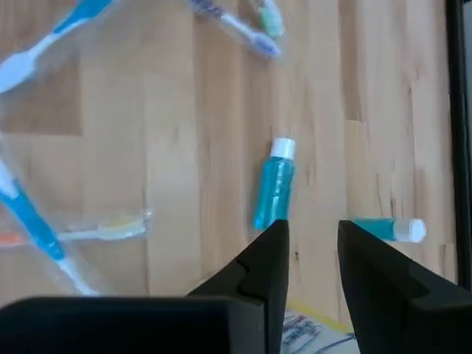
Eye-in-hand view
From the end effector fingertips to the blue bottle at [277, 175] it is 195 millimeters.
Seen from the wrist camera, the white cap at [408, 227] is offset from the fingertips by 107 millimeters to the right.
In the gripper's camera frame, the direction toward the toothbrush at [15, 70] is up.
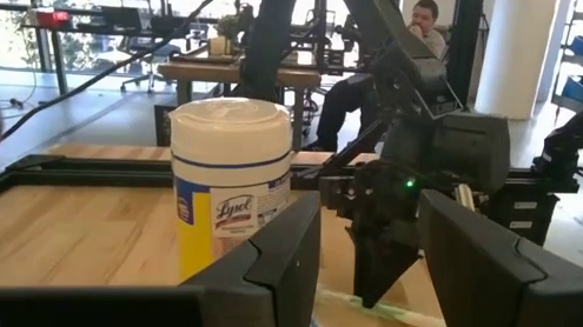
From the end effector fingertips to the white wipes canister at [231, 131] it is 220 millimeters.
